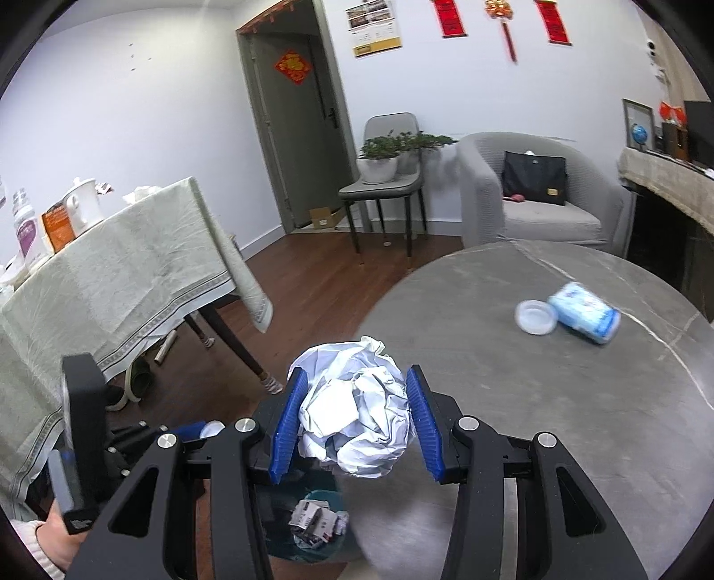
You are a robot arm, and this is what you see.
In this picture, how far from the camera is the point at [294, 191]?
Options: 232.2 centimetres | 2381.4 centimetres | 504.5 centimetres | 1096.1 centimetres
232.2 centimetres

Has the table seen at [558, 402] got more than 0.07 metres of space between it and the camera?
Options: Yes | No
Yes

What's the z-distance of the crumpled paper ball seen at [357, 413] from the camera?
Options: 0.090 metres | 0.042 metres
0.090 metres

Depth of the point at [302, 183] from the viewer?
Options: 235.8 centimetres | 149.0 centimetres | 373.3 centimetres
235.8 centimetres

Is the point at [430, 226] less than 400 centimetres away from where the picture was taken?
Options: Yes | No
Yes

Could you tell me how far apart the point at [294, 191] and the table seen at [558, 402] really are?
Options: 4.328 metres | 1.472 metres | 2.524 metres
2.524 metres

